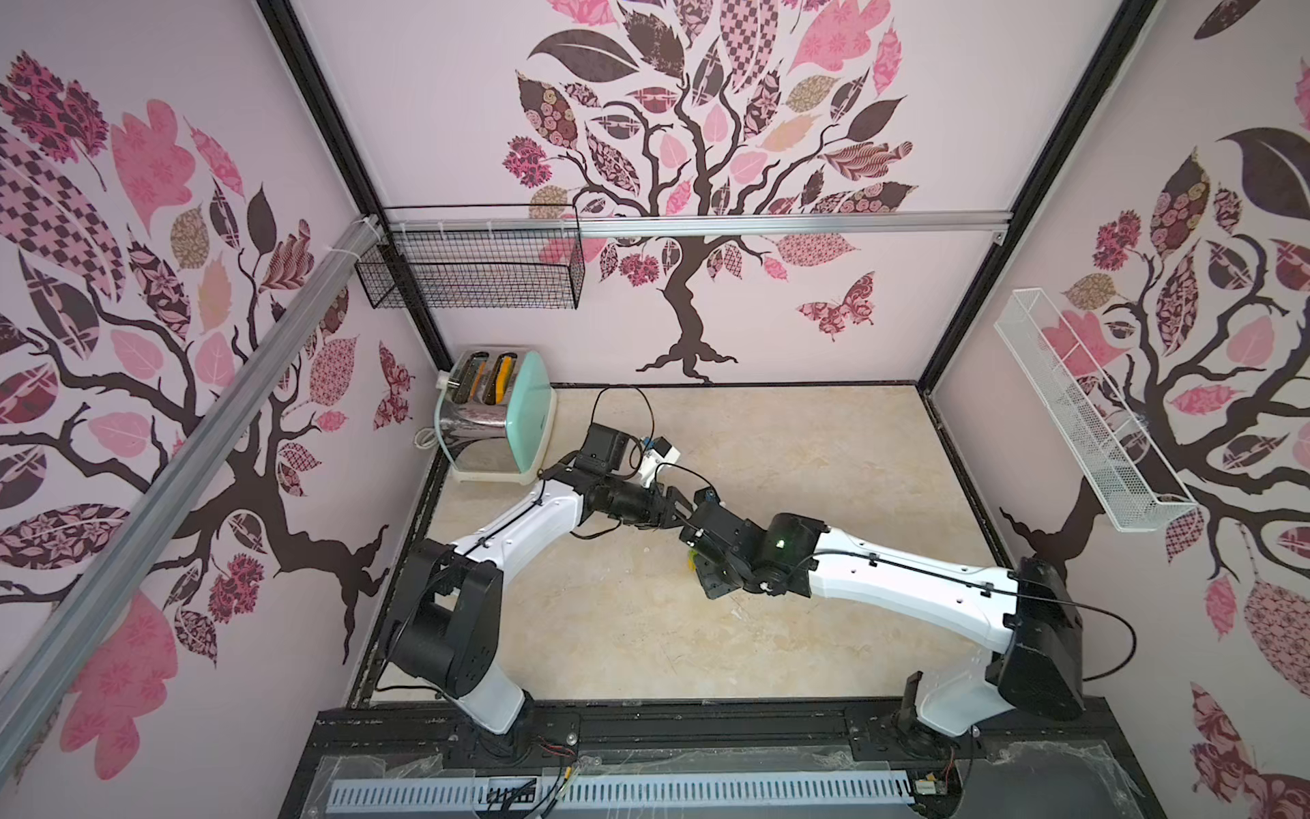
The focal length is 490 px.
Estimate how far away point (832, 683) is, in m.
0.805
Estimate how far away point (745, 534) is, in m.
0.589
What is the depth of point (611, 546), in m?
0.964
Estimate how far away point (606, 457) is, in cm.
71.9
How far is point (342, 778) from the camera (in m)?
0.724
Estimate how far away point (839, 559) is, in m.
0.507
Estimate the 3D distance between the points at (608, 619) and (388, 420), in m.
0.586
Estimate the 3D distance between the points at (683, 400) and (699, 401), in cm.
4.1
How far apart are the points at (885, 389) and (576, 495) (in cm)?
93.0
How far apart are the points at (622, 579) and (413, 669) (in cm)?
48.8
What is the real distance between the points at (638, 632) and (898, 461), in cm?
67.0
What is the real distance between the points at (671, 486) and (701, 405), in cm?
47.9
